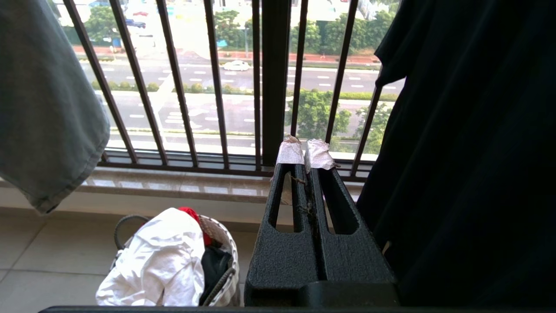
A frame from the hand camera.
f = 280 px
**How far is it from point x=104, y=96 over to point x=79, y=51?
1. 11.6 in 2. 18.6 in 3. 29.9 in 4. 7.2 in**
4

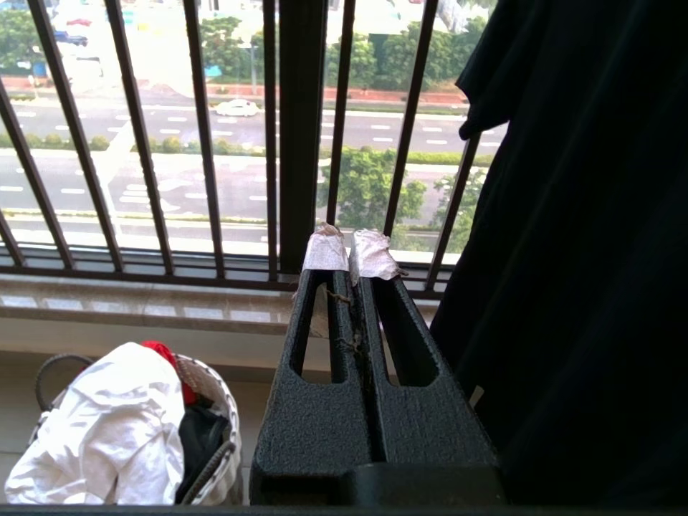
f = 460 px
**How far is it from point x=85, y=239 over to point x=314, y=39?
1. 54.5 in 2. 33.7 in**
2

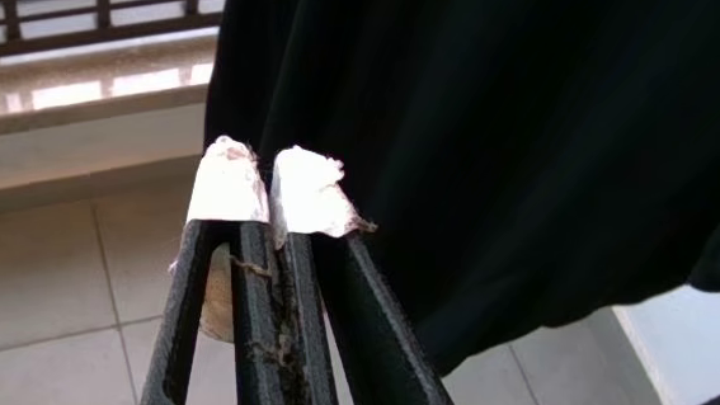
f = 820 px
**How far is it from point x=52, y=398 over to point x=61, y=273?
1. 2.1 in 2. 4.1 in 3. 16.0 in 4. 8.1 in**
4

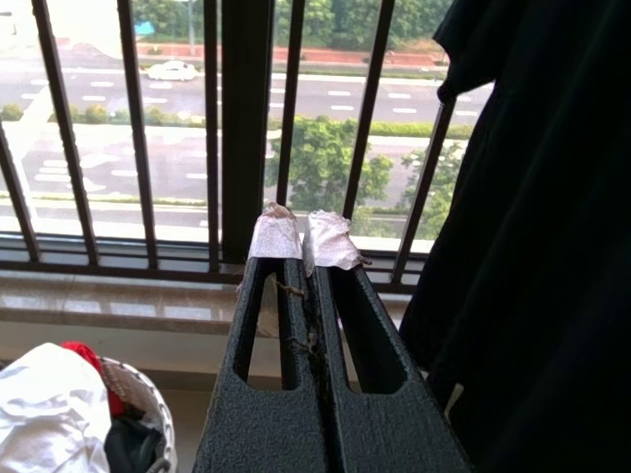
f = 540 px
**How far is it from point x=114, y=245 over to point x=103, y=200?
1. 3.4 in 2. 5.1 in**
2

